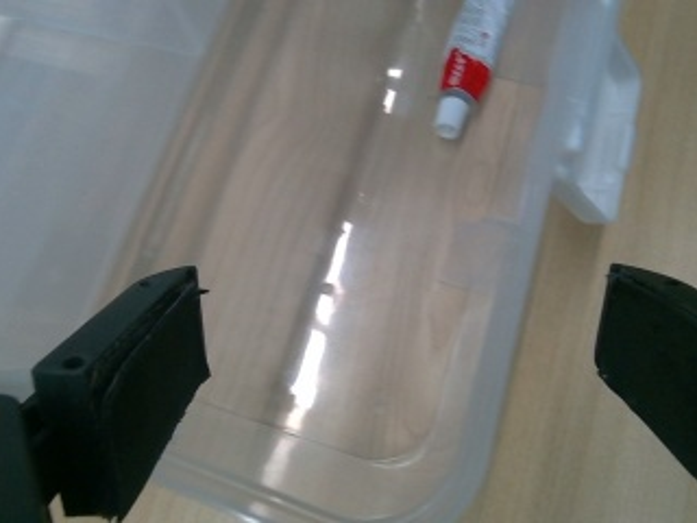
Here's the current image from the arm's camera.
**Give me the depth of point (423, 345). In cm, please.**
23.5cm

**what is distance of point (395, 181) to the camera
In cm, please.**
25.7cm

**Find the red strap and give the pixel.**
The camera can't see the red strap from here.

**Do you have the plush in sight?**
no

**What's the camera depth reading for the tube, in cm?**
24.8cm

